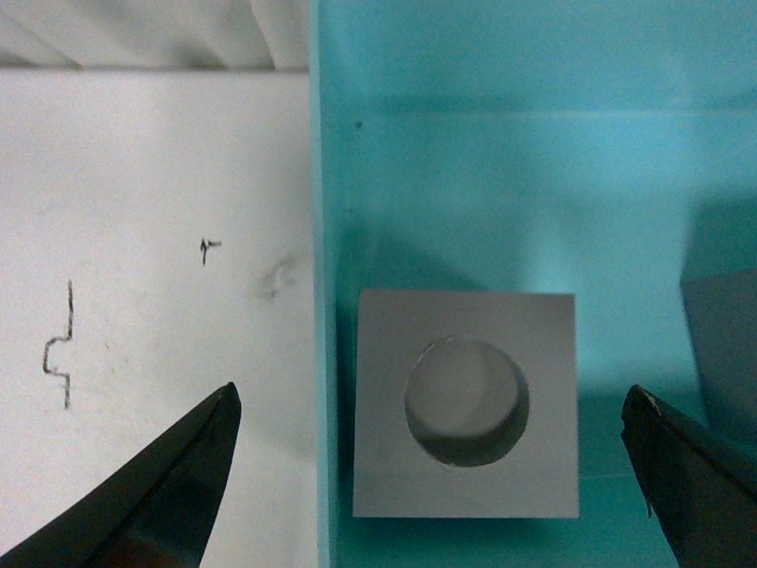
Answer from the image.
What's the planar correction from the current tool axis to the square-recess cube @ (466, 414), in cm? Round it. Shift 3 cm to the right and 7 cm down.
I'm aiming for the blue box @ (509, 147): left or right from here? Pretty sure it's right.
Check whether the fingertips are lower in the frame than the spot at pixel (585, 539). No.
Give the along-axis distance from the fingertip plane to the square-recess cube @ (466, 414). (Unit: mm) 65 mm in the pointing direction.
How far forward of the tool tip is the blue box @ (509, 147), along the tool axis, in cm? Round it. Around 21 cm forward.
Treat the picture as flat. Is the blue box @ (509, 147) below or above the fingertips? In the picture, the blue box @ (509, 147) is above the fingertips.
